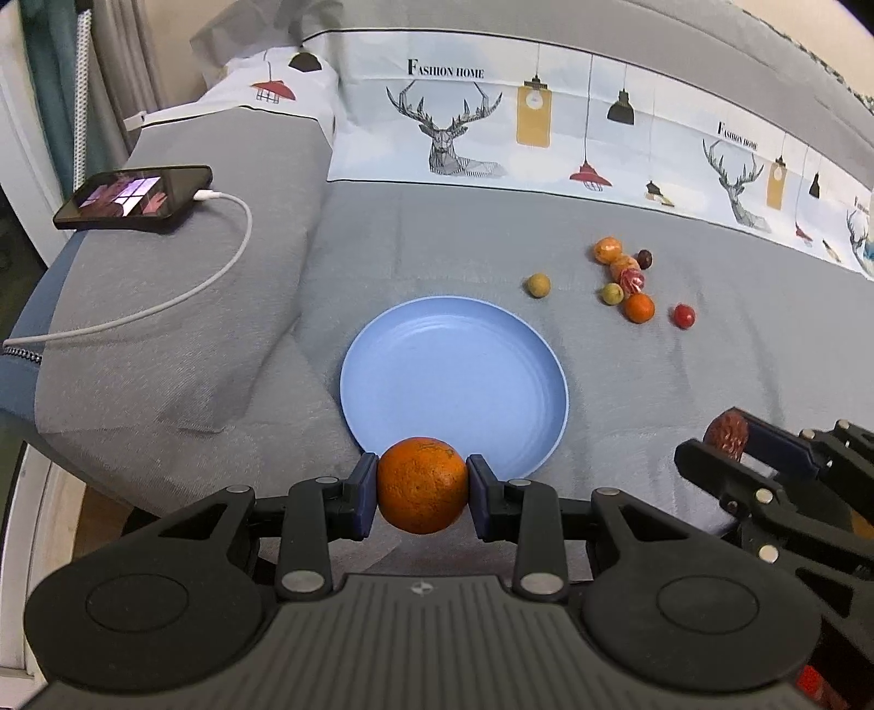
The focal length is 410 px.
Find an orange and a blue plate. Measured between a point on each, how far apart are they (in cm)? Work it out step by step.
Orange: pixel (420, 474), depth: about 12.8 cm
Blue plate: pixel (453, 371), depth: about 37.4 cm
Difference in the image plane: about 4.0 cm
Depth difference = 37.4 - 12.8 = 24.6 cm
Distance = sqrt(difference in the image plane^2 + depth difference^2) = sqrt(4.0^2 + 24.6^2) = 24.9 cm
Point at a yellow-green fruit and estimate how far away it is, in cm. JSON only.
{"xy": [538, 284], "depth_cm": 43.6}
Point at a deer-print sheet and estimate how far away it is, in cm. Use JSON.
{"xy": [462, 109], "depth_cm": 58.1}
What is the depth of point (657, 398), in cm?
37.1
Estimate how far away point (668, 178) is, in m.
0.614
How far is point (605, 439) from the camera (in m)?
0.346
